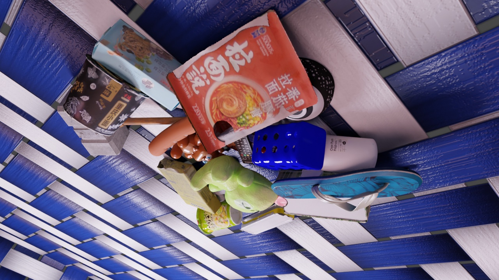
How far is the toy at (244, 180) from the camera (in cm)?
83.0
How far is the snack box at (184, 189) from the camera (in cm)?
97.8
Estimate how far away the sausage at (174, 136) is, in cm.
77.0
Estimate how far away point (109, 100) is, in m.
0.64
